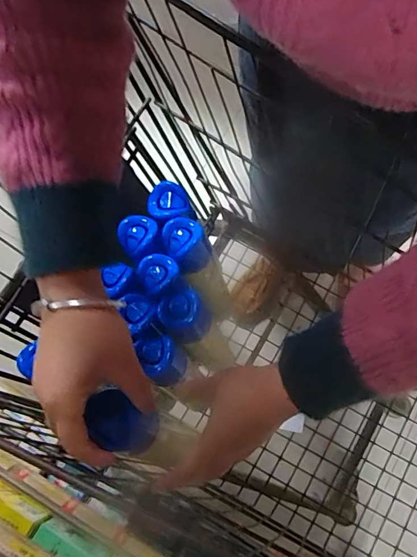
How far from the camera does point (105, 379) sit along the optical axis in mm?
315

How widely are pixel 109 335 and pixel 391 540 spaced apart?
489 mm

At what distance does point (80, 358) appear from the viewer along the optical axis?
0.310 metres

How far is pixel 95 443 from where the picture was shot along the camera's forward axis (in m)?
0.323

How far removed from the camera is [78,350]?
1.017ft

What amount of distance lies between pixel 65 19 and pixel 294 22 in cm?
14.1

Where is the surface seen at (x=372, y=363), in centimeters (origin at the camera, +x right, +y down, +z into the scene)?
(10.4, 5.4, 27.7)

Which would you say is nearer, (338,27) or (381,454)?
(338,27)

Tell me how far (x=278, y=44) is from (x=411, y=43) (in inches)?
2.68

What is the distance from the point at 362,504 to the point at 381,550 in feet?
0.186

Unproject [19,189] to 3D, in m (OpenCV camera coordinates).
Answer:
(-0.125, -0.058, 0.301)

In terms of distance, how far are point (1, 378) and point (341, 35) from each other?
0.469 m

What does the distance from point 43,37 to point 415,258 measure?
0.263 metres

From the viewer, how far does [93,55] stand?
29.6 centimetres

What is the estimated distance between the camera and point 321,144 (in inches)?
23.26

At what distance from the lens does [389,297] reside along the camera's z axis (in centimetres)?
27.7

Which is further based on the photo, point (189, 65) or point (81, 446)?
point (189, 65)

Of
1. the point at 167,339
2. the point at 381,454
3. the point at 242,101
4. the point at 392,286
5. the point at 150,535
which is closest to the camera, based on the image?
the point at 392,286

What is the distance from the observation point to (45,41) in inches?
10.91

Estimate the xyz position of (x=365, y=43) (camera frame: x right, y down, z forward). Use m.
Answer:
(0.075, -0.112, 0.219)

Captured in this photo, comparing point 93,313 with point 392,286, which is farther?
point 93,313

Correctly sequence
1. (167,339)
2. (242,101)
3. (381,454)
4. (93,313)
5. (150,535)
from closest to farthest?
(93,313) < (167,339) < (242,101) < (381,454) < (150,535)

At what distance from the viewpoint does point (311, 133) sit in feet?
1.897
